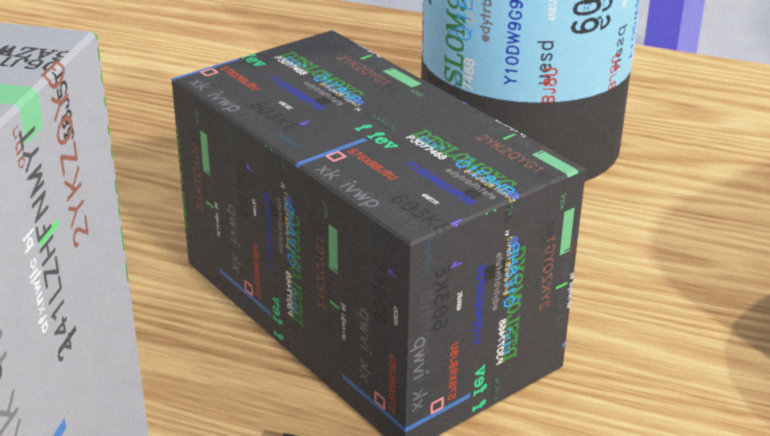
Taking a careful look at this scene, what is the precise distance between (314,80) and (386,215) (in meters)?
0.087

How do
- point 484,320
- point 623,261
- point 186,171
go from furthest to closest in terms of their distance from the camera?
point 623,261 → point 186,171 → point 484,320

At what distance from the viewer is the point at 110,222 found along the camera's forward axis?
22.6 centimetres

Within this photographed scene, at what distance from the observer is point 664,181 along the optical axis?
0.494 m

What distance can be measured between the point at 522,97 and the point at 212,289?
0.142 m

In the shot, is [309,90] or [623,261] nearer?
[309,90]

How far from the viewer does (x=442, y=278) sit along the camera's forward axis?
1.082 feet

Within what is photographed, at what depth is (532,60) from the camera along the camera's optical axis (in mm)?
455

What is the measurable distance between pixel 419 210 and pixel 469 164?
0.030 meters

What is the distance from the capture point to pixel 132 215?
467 mm

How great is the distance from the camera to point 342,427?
366 millimetres

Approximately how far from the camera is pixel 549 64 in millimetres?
457

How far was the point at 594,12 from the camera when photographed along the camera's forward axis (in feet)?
1.475

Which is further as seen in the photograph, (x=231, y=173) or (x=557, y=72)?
(x=557, y=72)

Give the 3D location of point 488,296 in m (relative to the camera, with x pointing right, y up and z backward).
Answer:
(0.030, -0.023, -0.347)

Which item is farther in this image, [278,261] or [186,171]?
[186,171]

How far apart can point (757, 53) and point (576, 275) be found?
6.562 ft

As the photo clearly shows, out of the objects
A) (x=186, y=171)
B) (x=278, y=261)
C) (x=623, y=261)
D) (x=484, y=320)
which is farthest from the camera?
(x=623, y=261)

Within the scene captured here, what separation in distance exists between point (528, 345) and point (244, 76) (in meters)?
0.129

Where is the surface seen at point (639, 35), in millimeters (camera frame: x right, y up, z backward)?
(505, 361, -2360)

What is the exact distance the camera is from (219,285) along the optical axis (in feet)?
1.388

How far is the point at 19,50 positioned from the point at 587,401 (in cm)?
23.3

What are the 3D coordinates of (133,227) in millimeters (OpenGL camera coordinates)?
(-97, -4, -460)
